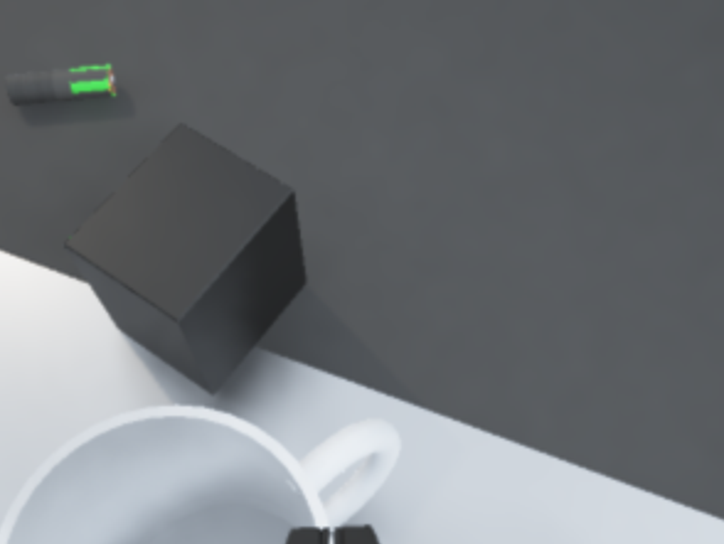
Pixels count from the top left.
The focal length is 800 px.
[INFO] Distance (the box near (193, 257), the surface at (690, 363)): 209mm
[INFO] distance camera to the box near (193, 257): 283mm
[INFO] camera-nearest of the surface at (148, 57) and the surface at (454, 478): the surface at (454, 478)
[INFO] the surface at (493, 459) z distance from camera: 317mm
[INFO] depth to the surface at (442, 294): 357mm
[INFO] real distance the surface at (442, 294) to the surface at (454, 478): 84mm
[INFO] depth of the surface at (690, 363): 340mm
